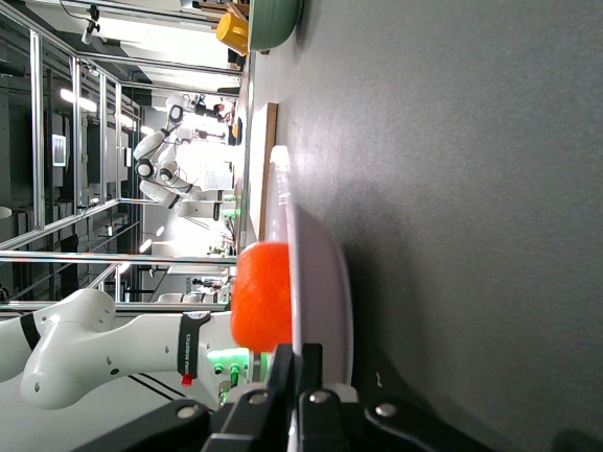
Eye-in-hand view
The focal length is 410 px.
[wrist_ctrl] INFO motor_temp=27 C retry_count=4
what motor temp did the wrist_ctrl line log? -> It logged a motor temp of 27 C.
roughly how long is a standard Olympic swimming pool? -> An Olympic pool is 50 metres long.
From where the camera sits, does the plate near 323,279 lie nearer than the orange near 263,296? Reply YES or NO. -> YES
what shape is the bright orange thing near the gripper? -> It's a rounded, roughly oval lump.
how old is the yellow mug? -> Can't tell from a photo.
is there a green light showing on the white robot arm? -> Yes, there's a green glow near the end of the arm.
